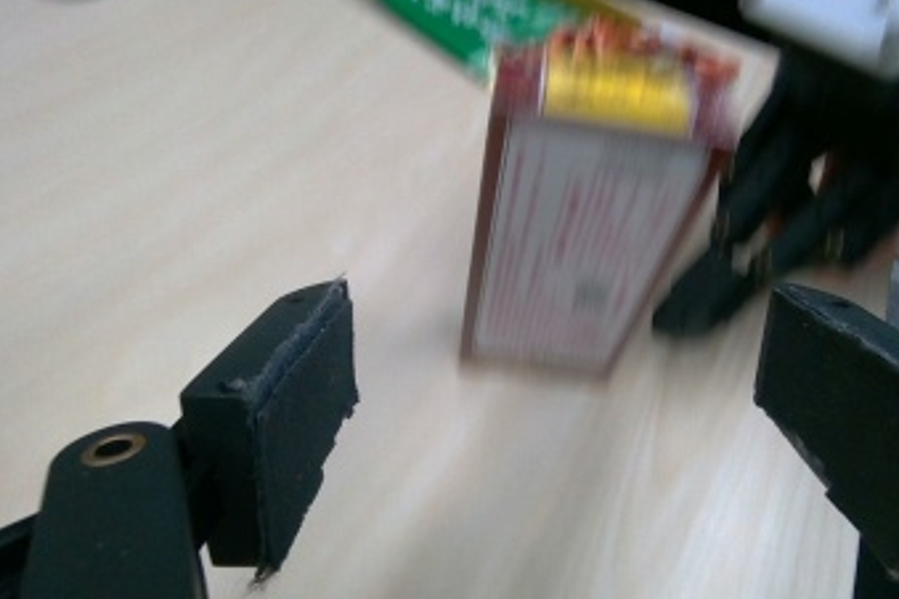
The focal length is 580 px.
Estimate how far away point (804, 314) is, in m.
0.09
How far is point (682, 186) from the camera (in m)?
0.15
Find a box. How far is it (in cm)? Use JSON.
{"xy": [611, 128], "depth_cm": 14.3}
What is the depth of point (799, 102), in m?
0.20
